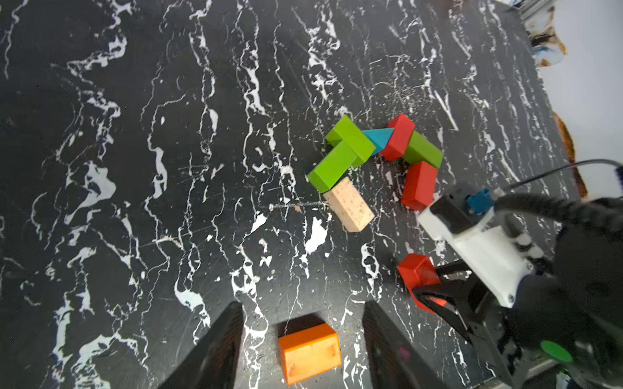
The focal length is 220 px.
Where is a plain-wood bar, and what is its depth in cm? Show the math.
Position in the image: (348, 203)
Edge pixels: (334, 186), (364, 228)
Apparent size = √((364 - 334)² + (228 - 186)²) = 52 px
True size ≈ 5.9 cm
Distance = focal length × true size / apparent size = 220 × 5.9 / 52 = 25.0 cm
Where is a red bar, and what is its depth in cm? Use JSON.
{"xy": [399, 136], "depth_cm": 30.8}
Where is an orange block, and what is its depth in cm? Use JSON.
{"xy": [308, 352], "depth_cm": 21.4}
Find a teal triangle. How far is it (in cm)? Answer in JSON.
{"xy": [379, 140], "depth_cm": 29.4}
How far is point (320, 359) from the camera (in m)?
0.216
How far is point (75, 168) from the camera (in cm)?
21.1
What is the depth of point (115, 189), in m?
0.218
